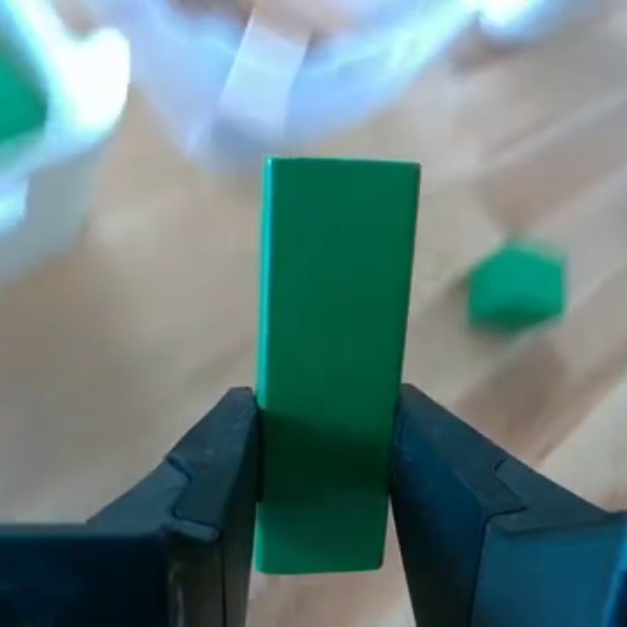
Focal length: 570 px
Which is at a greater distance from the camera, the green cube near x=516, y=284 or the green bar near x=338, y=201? Between the green cube near x=516, y=284 and the green bar near x=338, y=201, the one lying at greater depth is the green cube.
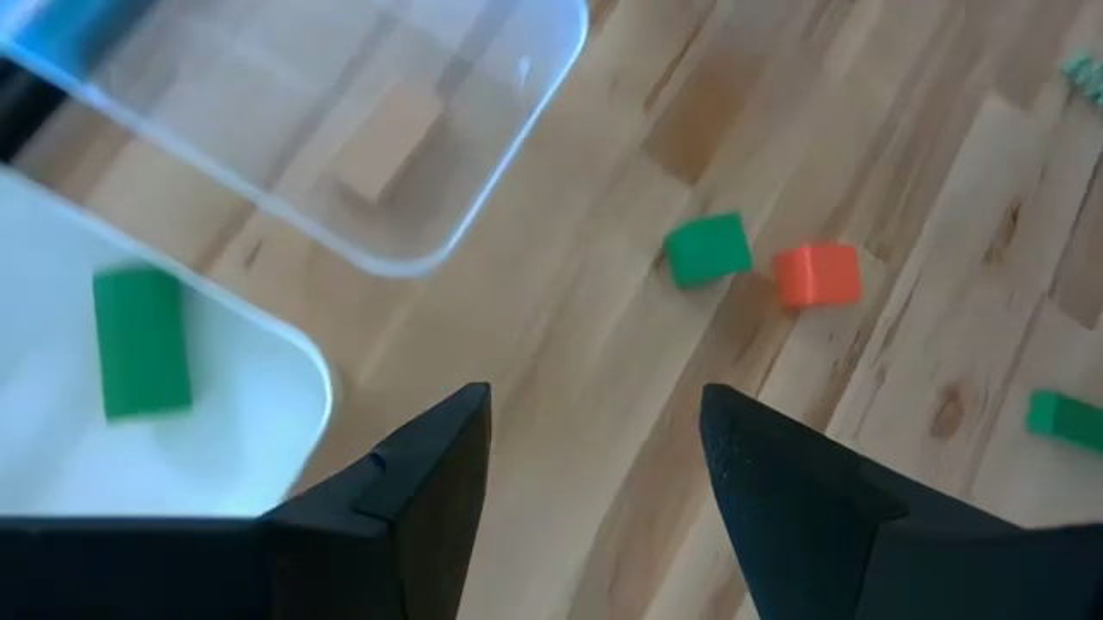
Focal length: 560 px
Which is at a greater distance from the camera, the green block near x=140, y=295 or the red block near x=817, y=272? Between the green block near x=140, y=295 and the red block near x=817, y=272, the one lying at greater depth is the red block.
